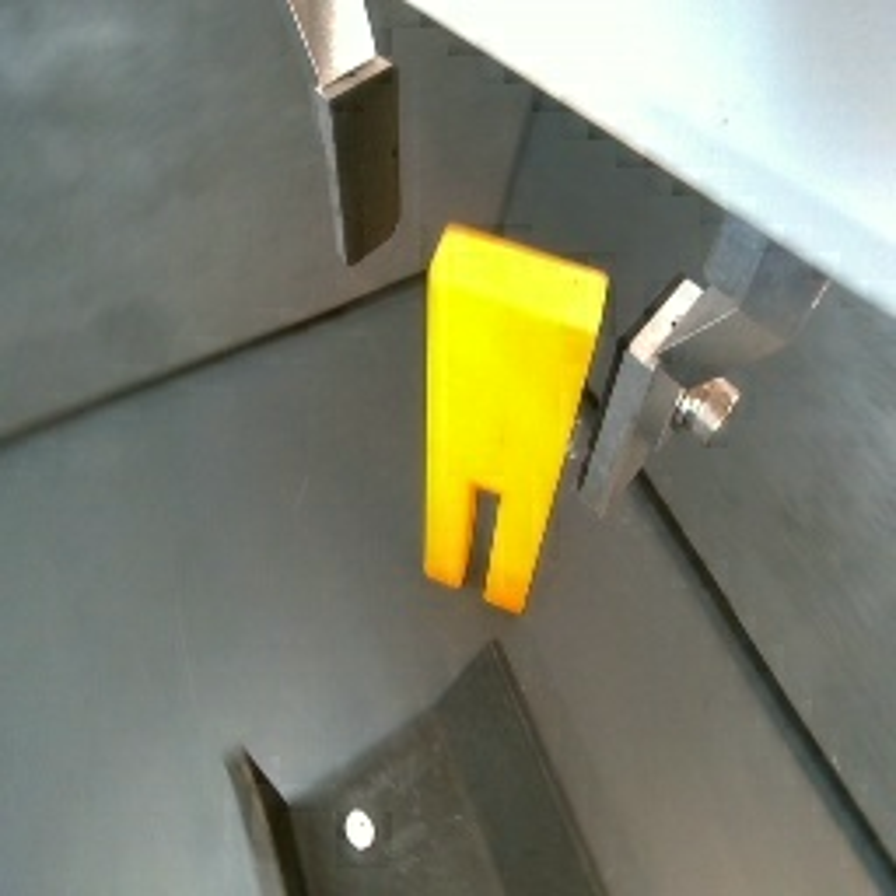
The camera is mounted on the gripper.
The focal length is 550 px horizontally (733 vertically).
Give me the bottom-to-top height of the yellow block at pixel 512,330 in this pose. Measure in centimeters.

15.0 centimetres

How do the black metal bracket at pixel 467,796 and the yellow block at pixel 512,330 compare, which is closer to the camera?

the yellow block

